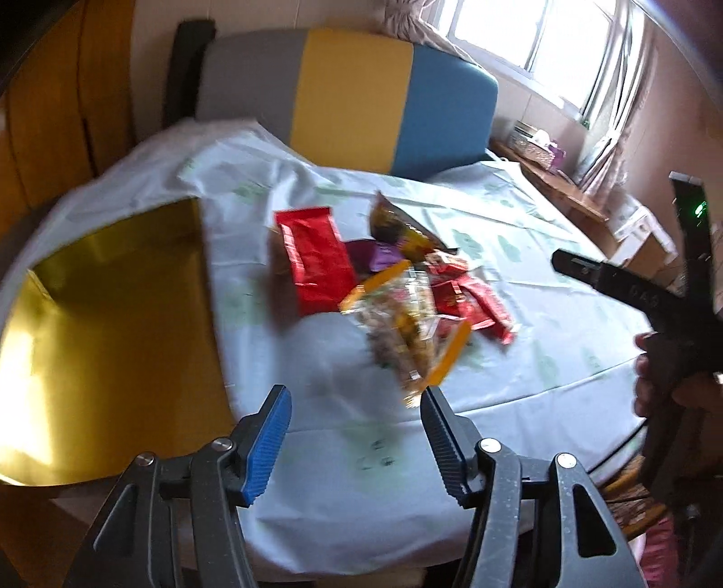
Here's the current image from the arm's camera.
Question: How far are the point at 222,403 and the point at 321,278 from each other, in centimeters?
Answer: 13.9 centimeters or so.

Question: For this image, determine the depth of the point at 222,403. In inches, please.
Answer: Roughly 7.3 inches.

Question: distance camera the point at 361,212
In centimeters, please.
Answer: The depth is 38.6 centimeters.

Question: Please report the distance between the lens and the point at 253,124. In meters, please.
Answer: The camera is 0.685 meters from the point at 253,124.

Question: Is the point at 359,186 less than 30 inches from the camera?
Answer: yes

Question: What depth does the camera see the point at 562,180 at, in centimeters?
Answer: Depth: 108.9 centimeters.

